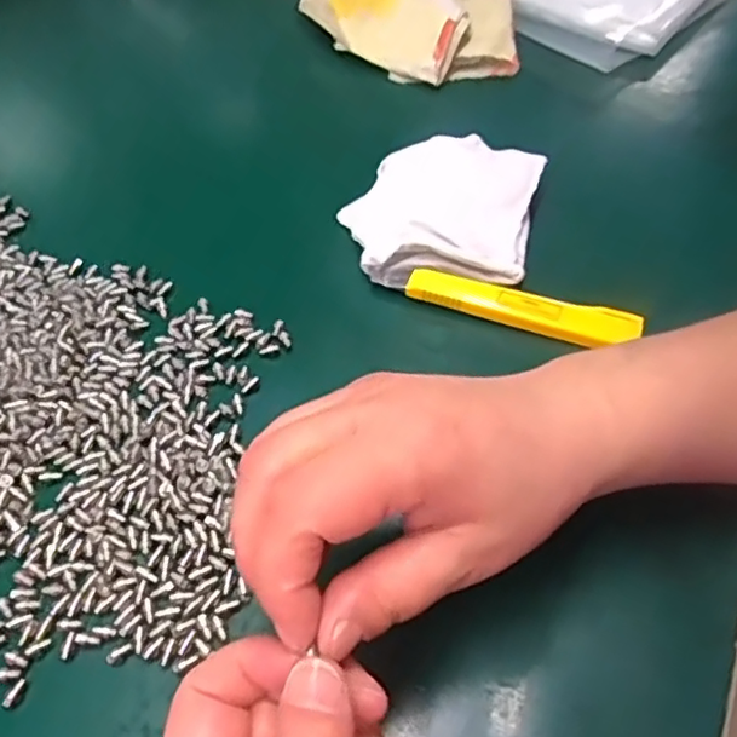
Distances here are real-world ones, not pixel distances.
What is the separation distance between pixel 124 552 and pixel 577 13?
460 millimetres

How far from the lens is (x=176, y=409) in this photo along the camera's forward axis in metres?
0.34

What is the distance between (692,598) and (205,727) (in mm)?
189

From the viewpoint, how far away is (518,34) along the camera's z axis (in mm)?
510

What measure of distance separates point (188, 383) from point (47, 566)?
3.98 inches

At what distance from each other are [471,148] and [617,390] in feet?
0.70

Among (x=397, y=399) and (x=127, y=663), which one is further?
(x=127, y=663)

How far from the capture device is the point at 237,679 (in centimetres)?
22.0

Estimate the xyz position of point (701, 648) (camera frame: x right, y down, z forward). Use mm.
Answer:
(122, 102, 282)

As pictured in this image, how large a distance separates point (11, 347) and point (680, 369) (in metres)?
0.30

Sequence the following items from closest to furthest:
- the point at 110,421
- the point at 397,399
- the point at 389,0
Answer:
the point at 397,399
the point at 110,421
the point at 389,0

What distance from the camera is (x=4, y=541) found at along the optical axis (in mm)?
305

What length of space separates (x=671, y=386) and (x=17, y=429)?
0.27 m

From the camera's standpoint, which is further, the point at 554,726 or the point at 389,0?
the point at 389,0

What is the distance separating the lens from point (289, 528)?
19.8cm

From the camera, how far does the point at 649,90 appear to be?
50.0cm

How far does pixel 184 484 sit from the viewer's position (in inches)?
12.49

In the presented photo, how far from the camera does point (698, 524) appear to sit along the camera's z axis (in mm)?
307

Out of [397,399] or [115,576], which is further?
[115,576]

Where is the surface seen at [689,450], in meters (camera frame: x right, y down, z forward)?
(0.113, 0.029, 0.270)

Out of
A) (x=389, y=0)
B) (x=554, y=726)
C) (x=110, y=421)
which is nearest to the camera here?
(x=554, y=726)

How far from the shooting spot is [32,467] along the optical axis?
1.061 ft

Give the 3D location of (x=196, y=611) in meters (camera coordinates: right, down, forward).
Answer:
(-0.067, 0.094, 0.288)
